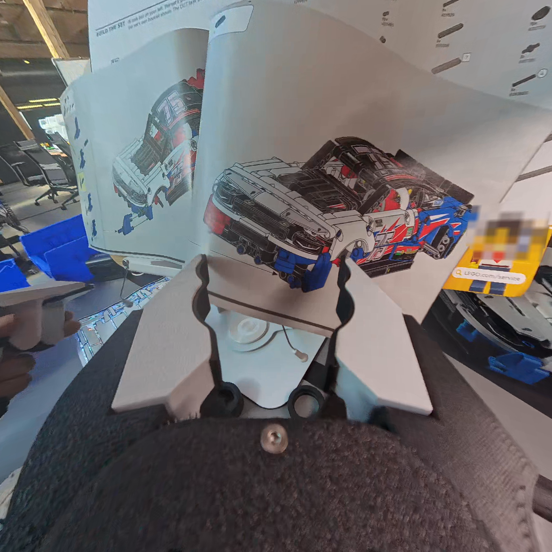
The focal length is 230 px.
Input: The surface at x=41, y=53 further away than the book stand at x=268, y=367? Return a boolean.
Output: true
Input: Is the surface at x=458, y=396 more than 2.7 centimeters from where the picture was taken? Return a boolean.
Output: true
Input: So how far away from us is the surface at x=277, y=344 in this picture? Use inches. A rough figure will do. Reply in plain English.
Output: In camera coordinates, the surface at x=277, y=344 has a depth of 14 inches.
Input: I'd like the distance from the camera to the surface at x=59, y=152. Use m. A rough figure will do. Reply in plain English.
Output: The distance between the lens and the surface at x=59, y=152 is 3.84 meters.
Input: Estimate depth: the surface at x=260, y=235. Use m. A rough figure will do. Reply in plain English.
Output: The surface at x=260, y=235 sits 0.14 meters from the camera.
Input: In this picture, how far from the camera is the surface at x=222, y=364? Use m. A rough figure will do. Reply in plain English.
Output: Measured from the camera, the surface at x=222, y=364 is 0.33 meters away.
